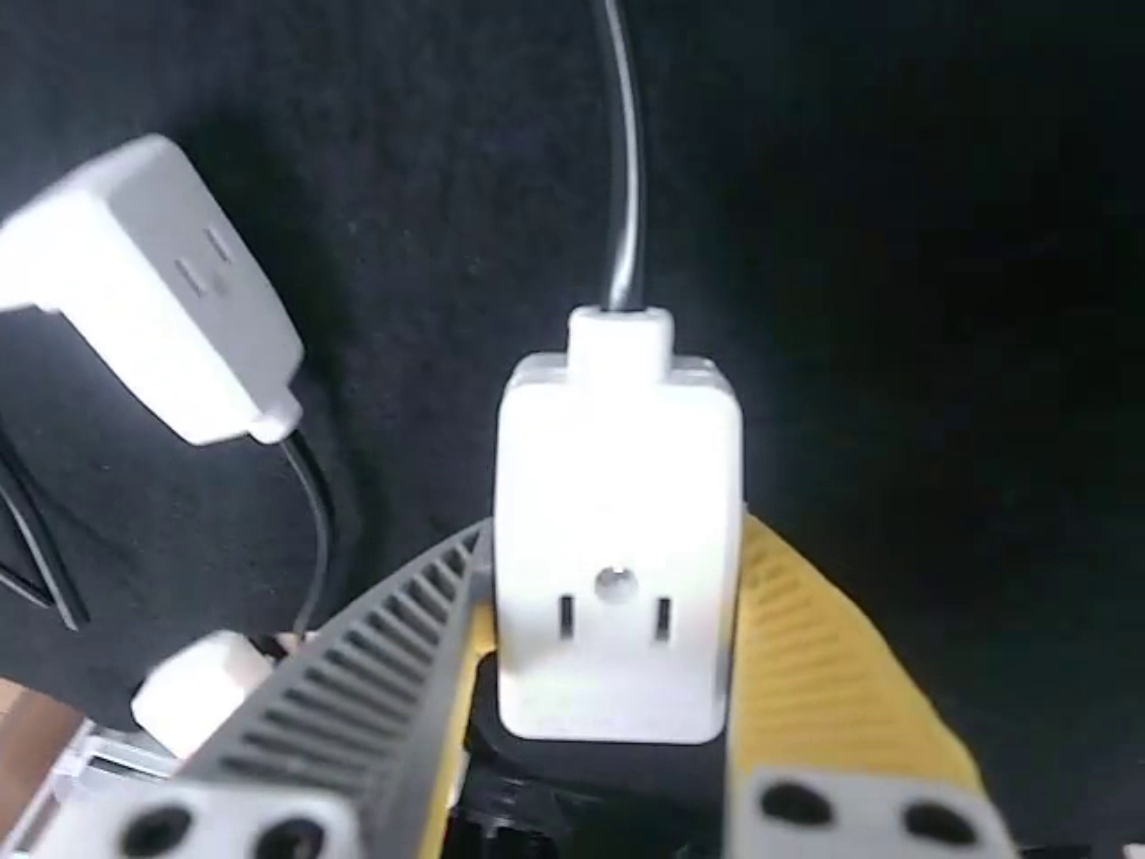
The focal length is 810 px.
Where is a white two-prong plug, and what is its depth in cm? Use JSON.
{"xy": [618, 505], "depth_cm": 10.8}
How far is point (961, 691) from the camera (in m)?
0.210
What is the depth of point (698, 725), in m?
0.116
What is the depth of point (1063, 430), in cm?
15.6
